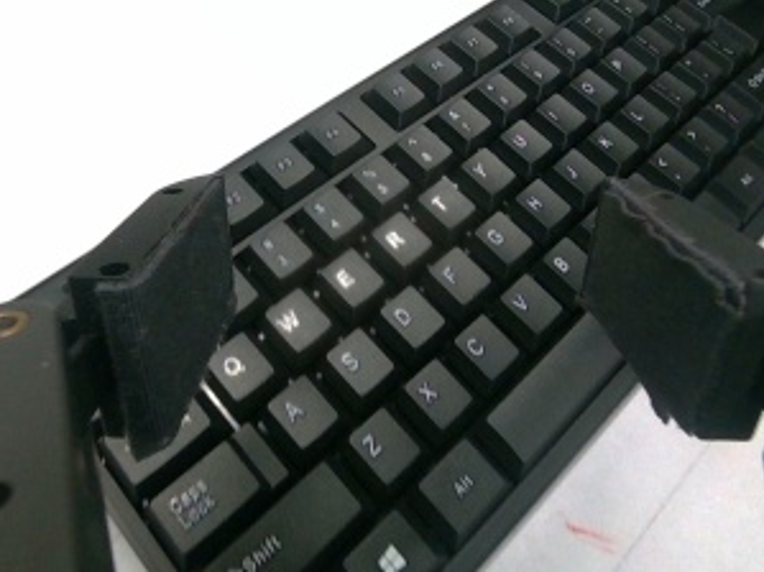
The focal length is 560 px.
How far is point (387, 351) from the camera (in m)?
0.147
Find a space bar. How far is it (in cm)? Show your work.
Location: (532, 414)
Edges: (529, 376), (574, 418)
Span in pixels = √((574 − 529)² + (418 − 376)²) = 62 px
Real span ≈ 1.5 cm
Distance from the camera = focal length × real span ÷ span in pixels = 560 × 1.5 ÷ 62 = 13.5 cm
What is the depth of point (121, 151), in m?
0.189
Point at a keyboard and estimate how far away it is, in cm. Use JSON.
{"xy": [420, 376], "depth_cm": 14.2}
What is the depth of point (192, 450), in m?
0.131
